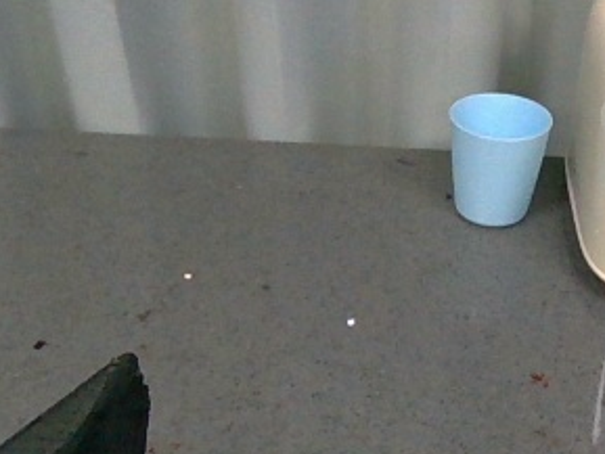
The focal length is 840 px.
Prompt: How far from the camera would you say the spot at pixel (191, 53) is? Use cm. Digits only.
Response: 76.0

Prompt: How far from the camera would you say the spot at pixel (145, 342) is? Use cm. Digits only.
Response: 54.2

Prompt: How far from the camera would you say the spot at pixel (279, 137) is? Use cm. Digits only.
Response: 77.3

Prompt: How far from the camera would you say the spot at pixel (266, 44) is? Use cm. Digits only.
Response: 71.7

